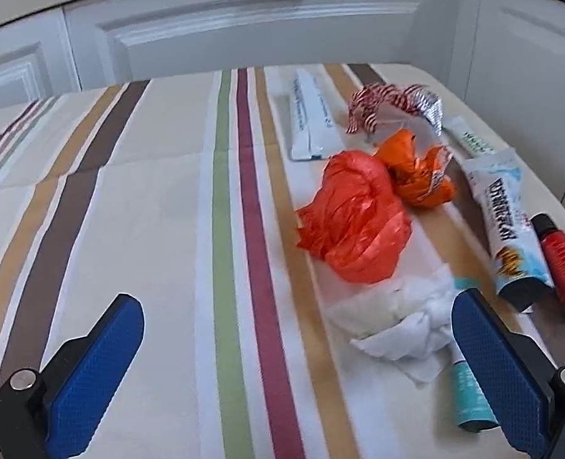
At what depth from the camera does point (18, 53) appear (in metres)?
0.481

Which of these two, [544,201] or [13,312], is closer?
[13,312]

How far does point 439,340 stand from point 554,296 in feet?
0.291

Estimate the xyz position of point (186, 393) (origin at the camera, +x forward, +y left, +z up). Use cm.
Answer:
(15.6, 4.3, -7.4)

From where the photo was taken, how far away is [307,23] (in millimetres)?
635

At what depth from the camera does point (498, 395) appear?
7.9cm

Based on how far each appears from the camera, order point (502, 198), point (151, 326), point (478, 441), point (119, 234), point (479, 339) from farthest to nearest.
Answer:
1. point (119, 234)
2. point (502, 198)
3. point (151, 326)
4. point (478, 441)
5. point (479, 339)

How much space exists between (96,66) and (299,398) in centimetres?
63.2

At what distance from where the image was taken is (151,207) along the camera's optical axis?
0.829 ft

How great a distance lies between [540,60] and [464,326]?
2.315 feet

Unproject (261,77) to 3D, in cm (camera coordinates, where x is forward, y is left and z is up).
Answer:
(42.8, 2.6, 18.0)

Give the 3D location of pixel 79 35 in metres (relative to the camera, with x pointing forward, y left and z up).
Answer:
(0.515, 0.346, 0.315)

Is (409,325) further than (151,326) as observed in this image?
No

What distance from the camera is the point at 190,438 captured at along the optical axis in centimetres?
14.0

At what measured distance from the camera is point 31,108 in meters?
0.423

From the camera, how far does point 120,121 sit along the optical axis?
0.362 meters

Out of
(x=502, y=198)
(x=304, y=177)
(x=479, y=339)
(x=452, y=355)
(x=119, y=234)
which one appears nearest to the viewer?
(x=479, y=339)

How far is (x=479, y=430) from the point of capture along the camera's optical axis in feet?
0.429

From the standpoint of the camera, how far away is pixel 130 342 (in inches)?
4.28

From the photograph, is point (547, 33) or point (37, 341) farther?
point (547, 33)

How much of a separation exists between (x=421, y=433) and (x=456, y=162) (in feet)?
0.703

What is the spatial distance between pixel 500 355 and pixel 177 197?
226 millimetres

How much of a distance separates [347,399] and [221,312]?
76 millimetres
